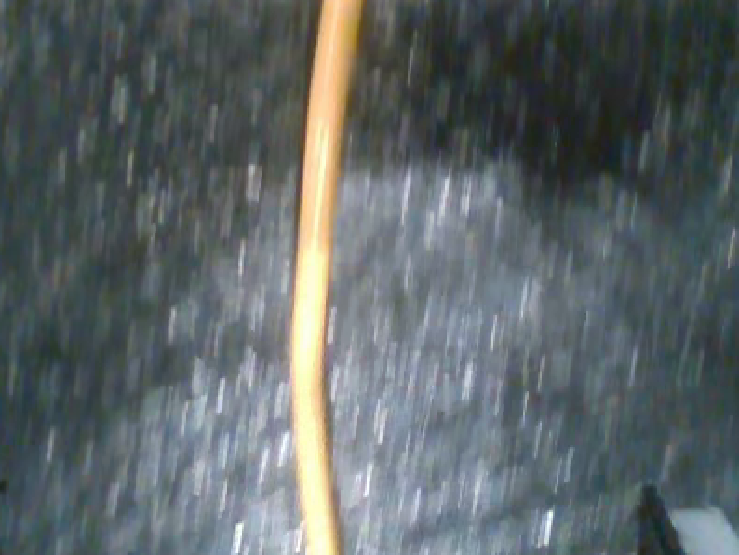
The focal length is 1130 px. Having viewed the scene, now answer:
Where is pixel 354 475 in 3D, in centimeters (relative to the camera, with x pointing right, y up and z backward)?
(-0.3, -4.1, -24.0)

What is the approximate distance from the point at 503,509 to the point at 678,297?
60 mm

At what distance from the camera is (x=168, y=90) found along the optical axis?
0.196m

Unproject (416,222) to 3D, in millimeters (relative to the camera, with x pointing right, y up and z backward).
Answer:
(9, 10, -211)

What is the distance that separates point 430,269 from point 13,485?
9.9 cm

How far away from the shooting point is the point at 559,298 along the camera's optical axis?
0.727 feet

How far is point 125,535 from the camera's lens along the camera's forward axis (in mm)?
244

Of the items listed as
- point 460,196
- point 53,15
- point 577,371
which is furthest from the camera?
point 577,371

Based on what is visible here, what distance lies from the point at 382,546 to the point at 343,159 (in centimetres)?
9.2

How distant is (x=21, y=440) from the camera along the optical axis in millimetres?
231

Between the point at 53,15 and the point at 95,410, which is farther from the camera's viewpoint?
the point at 95,410

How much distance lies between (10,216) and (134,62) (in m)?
0.039

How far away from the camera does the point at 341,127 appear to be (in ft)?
0.657

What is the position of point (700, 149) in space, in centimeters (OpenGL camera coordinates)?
(6.0, 2.3, -20.8)

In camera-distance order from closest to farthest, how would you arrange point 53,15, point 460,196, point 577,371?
point 53,15 < point 460,196 < point 577,371

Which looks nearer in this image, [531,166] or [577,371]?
[531,166]

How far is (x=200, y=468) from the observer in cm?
23.7

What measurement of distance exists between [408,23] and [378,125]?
0.76 inches

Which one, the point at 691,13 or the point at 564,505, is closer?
the point at 691,13

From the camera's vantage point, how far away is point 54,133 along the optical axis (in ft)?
0.652

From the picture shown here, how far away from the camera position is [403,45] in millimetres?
194

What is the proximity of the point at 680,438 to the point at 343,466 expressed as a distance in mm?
70

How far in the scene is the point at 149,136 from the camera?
0.200 m
